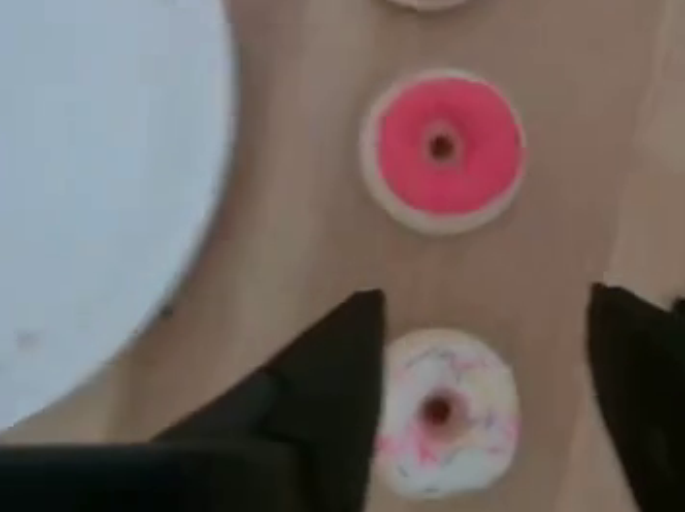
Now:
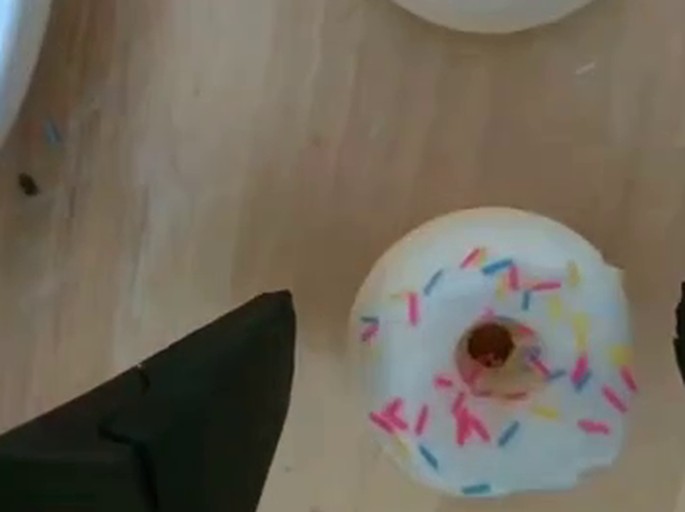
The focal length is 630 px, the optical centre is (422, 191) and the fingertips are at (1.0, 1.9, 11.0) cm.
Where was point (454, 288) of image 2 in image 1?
[420, 366]
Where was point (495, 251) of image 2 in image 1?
[442, 347]
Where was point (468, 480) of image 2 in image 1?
[426, 484]
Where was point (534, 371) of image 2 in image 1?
[463, 421]
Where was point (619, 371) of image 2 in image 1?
[509, 416]
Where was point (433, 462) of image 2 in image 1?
[405, 474]
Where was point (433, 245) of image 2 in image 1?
[410, 344]
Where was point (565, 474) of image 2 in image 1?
[481, 479]
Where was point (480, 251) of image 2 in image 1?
[434, 347]
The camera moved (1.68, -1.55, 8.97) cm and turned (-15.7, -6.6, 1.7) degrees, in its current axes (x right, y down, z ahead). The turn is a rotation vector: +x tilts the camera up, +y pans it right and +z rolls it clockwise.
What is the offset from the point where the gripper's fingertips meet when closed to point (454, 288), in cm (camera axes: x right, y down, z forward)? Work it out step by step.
Match in image 1: (420, 366)
Lens distortion: small
Without the rotation = (420, 366) rotated by (15.7, 6.6, -1.7) degrees = (495, 188)
Disparity in y = 188 − 288 = -100 px
Pixels from centre = 188 − 191 = -3 px
Depth = (focal length × move down − pixels from centre × move ahead) / disparity = (630 × (-1.55) − (-3) × 8.97) / (-100) = (-976.5 − (-26.91)) / (-100) = -949.59 / (-100) = 9.5 cm
Right of the camera = (x − centre x) × depth / focal length = (454 − 422) × 9.5 / 630 = 0.5 cm
Down from the camera = (y − centre y) × depth / focal length = (288 − 191) × 9.5 / 630 = 1.5 cm
Offset = (right, down, depth) − fingertips = (0.5, 1.5, 9.5) − (1.0, 1.9, 11.0) = (-0.5, -0.4, -1.5) cm
Between the fingers? yes
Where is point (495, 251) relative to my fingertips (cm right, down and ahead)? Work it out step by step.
Match in image 1: (442, 347)
Lens distortion: small
Without the rotation = (442, 347) rotated by (15.7, 6.6, -1.7) degrees = (516, 170)
Disparity in y = 170 − 251 = -81 px
Pixels from centre = 170 − 191 = -21 px
Depth = (focal length × move down − pixels from centre × move ahead) / disparity = (630 × (-1.55) − (-21) × 8.97) / (-81) = (-976.5 − (-188.37)) / (-81) = -788.13 / (-81) = 9.7 cm
Right of the camera = (x − centre x) × depth / focal length = (495 − 422) × 9.7 / 630 = 1.1 cm
Down from the camera = (y − centre y) × depth / focal length = (251 − 191) × 9.7 / 630 = 0.9 cm
Offset = (right, down, depth) − fingertips = (1.1, 0.9, 9.7) − (1.0, 1.9, 11.0) = (0.1, -1.0, -1.3) cm
Between the fingers? maybe
